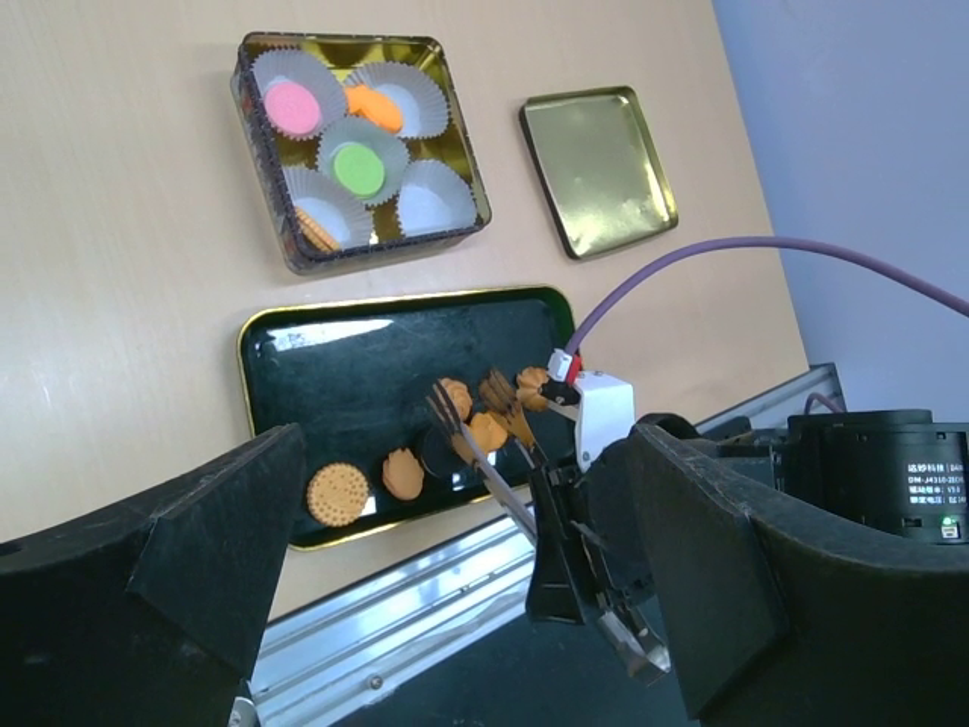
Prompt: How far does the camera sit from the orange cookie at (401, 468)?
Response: 47.9 centimetres

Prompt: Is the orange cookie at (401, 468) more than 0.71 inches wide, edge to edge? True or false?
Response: true

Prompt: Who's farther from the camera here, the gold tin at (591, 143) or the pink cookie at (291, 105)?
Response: the gold tin

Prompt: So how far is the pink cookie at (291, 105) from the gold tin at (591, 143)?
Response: 33.0 centimetres

